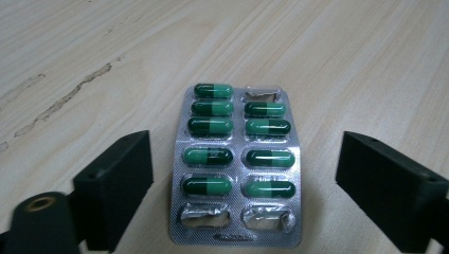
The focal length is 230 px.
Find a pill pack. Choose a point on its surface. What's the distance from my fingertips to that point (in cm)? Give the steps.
Where the fingertips would meet: pixel (244, 142), depth ≈ 11.4 cm
Pill pack: pixel (236, 191), depth ≈ 10.1 cm
Ahead = object depth − fingertip depth = 10.1 − 11.4 = -1.3 cm
Right of the fingertips ≈ -0.4 cm
Down from the fingertips ≈ 2.1 cm
Total distance = √(ahead² + right² + down²) = √((-1.3)² + (-0.4)² + 2.1²) = 2.5 cm
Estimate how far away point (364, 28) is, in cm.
15.8
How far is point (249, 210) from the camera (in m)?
0.100
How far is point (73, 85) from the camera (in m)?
0.131
